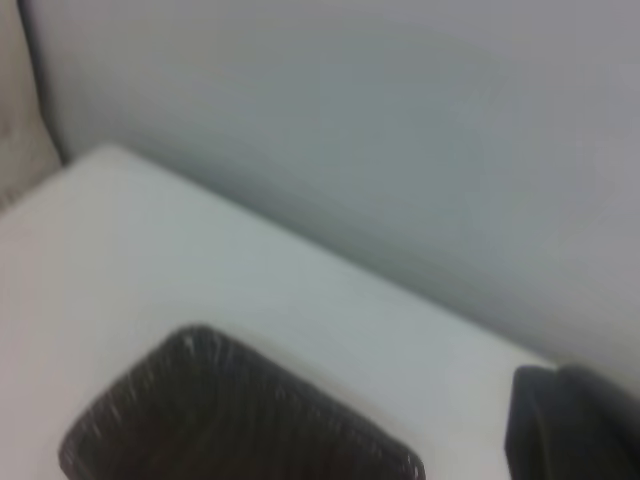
[INFO] the surface at <285, 424> camera depth: 26.3 in
[INFO] the surface at <587, 423> depth estimate: 3.9 in
[INFO] viewer distance to the surface at <266, 431>: 26.1 in
[INFO] the surface at <593, 426> camera distance: 3.9 in
[INFO] distance camera to the surface at <584, 436>: 3.8 in
[INFO] direct distance the surface at <285, 424>–the surface at <605, 446>: 23.7 in
[INFO] the surface at <554, 408> to the surface at <584, 436> dist: 0.4 in
[INFO] estimated depth of the surface at <554, 408>: 4.1 in
